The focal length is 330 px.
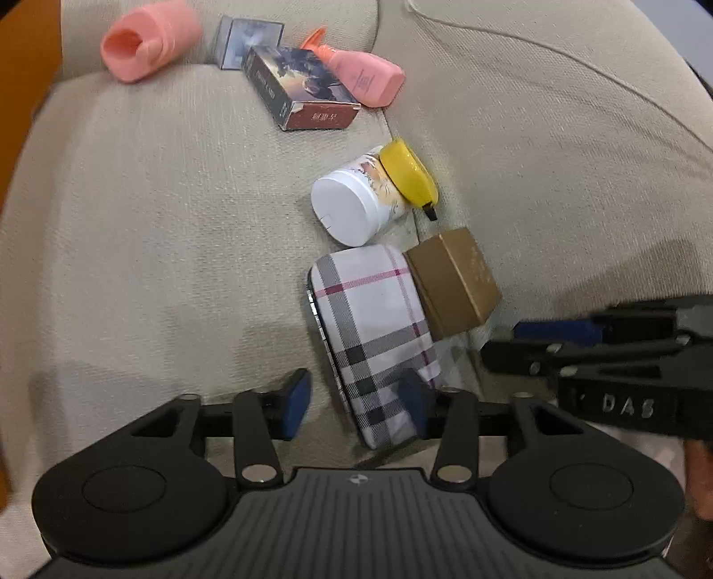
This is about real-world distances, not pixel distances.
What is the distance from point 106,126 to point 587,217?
1.027 ft

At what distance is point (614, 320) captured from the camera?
0.519ft

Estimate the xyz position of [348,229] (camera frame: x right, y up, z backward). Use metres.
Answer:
(-0.007, 0.041, -0.189)

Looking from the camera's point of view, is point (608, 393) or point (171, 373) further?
point (171, 373)

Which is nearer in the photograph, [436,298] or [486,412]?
[486,412]

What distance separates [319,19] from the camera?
9.26 inches

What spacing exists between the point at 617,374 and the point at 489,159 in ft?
0.559

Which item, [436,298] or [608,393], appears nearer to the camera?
[608,393]

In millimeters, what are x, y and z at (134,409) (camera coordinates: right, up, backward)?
(-101, -49, -117)

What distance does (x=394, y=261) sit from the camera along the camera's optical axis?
0.629 feet

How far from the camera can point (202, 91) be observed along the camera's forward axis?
186 mm

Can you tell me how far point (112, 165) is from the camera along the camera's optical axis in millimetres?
139

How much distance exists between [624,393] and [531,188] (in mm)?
152

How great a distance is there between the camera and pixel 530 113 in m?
0.183

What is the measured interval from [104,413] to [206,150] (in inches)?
6.21

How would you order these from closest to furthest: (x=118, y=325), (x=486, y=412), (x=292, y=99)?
1. (x=486, y=412)
2. (x=118, y=325)
3. (x=292, y=99)

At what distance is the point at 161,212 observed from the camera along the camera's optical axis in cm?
14.9

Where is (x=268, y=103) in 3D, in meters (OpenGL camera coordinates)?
(-0.068, 0.143, -0.206)

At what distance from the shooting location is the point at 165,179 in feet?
0.509

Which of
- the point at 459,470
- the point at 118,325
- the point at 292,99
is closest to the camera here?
the point at 459,470

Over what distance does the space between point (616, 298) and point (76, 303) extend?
0.307 m

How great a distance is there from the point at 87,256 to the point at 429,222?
0.745 ft

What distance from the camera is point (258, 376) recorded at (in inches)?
6.00
